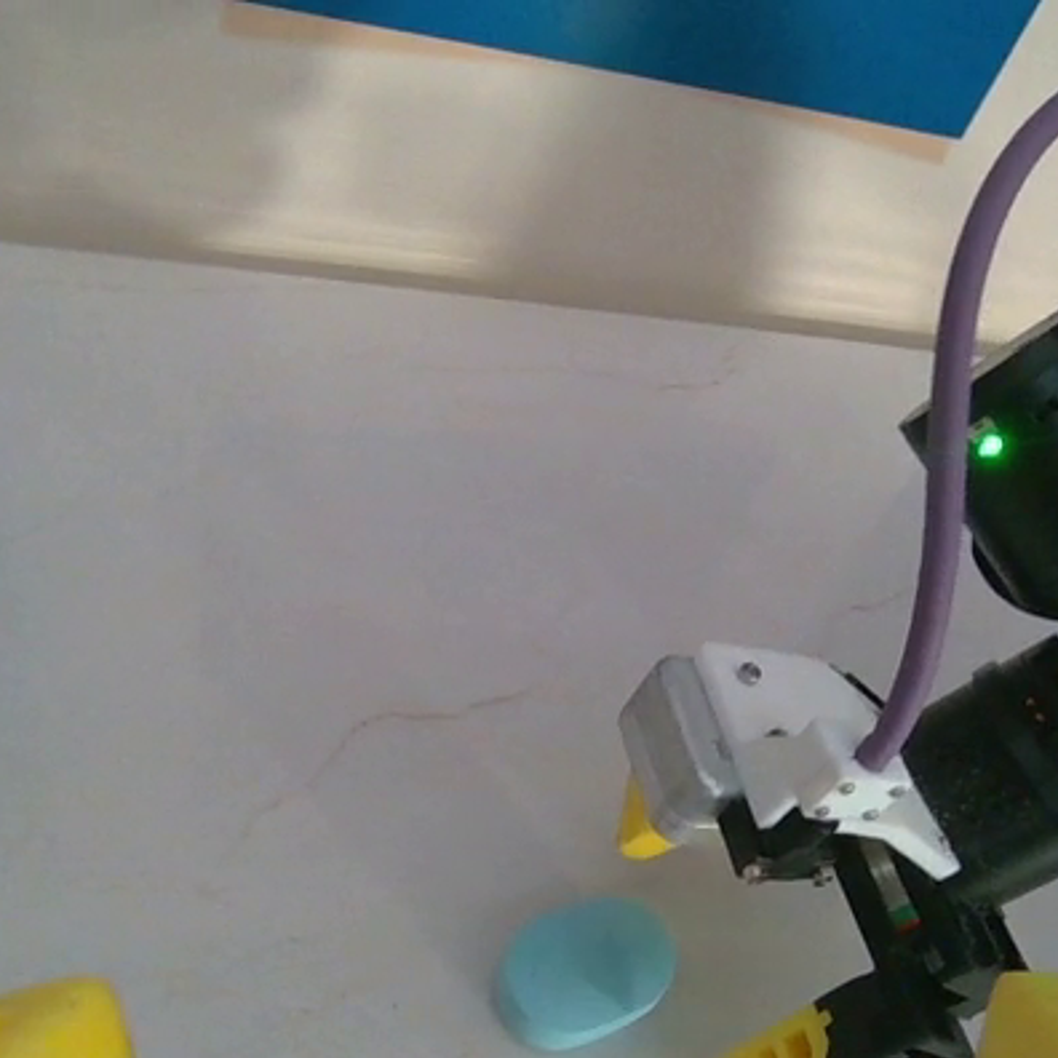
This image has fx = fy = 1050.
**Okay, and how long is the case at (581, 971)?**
6.3 centimeters.

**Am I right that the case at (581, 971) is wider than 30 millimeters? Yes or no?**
Yes.

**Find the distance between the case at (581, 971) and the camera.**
33.5 centimeters or so.

